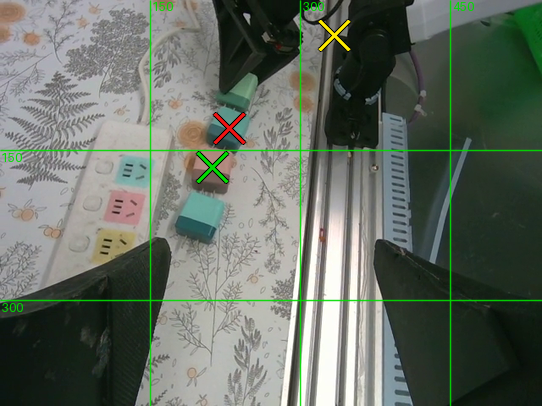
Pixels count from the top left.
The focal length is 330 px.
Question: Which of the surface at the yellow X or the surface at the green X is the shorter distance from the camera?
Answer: The surface at the green X

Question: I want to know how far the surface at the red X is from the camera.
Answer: 393 mm

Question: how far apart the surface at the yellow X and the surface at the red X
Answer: 278 mm

